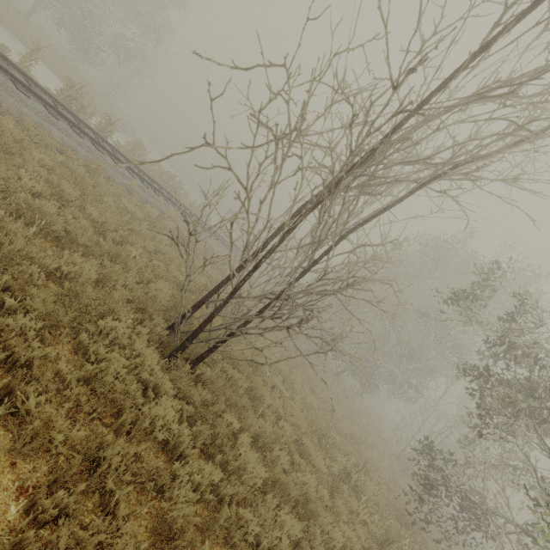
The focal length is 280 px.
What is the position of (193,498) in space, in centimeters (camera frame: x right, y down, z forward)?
(-111, 305, 375)

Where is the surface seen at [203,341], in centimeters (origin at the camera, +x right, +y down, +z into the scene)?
(-152, 141, 584)

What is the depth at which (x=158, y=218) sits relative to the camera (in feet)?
43.5

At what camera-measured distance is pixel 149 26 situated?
25.3 m

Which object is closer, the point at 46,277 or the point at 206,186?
the point at 46,277

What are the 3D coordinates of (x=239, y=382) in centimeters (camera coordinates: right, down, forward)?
(-90, 273, 695)

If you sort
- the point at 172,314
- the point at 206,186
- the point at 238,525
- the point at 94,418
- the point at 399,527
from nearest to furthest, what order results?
1. the point at 94,418
2. the point at 238,525
3. the point at 172,314
4. the point at 399,527
5. the point at 206,186

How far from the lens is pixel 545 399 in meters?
6.71

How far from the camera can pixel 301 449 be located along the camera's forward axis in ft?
27.3

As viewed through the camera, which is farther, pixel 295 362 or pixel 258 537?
pixel 295 362

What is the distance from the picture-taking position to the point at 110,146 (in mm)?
13578

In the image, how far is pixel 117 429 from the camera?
151 inches

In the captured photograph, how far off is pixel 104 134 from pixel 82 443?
18.6 meters

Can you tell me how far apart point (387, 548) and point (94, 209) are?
39.1ft

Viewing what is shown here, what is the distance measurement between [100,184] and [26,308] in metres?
7.11

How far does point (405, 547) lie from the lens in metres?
8.38

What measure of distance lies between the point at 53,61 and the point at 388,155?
30.5m

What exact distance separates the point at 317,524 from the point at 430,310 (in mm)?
18870

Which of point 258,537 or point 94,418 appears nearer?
point 94,418

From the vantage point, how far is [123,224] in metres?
8.69

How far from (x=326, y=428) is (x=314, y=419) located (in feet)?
2.20

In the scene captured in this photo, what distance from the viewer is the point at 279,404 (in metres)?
8.59

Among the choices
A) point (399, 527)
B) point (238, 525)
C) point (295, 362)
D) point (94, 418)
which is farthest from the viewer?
point (295, 362)
